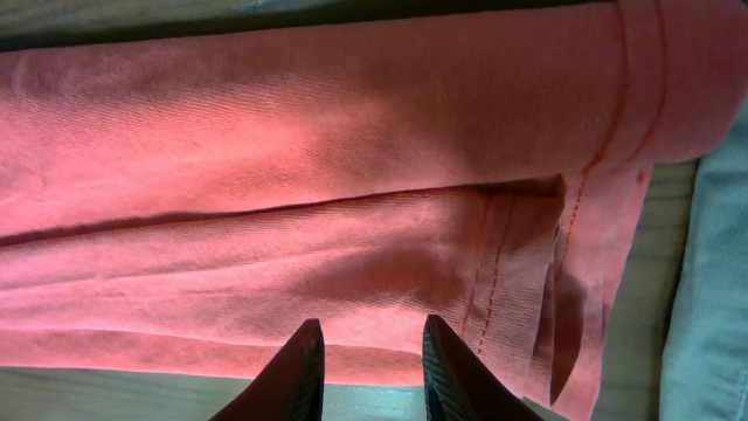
Please say whether the red cloth near (292, 152) lies to the right of the robot's hand.
No
Determine the vertical component, in the gripper camera image, of the red cloth near (292, 152)'s offset from the gripper's pointing line.
Just 0.043 m up.
How much more must the gripper move forward for its fingers to be level with the red cloth near (292, 152)?
Looks like 0.026 m.
